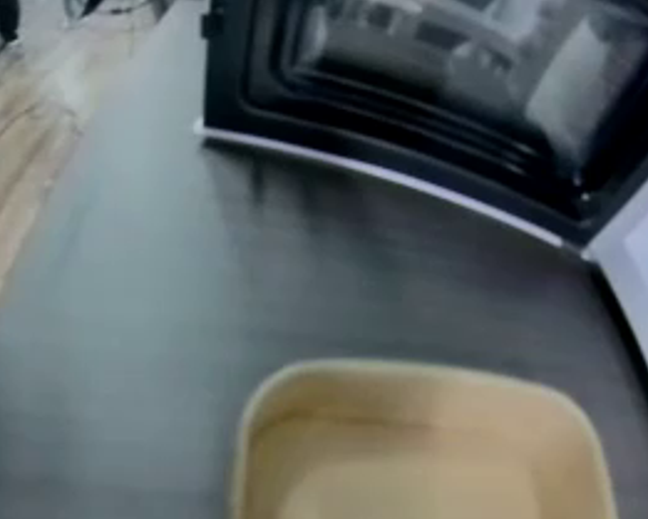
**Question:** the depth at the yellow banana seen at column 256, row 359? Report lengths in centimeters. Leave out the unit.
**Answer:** Not found.

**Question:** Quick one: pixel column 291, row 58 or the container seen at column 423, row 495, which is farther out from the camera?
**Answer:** pixel column 291, row 58

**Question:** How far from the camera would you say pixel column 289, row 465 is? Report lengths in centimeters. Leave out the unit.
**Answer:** 13.5

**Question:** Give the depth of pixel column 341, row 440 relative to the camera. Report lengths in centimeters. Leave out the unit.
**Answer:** 14.7

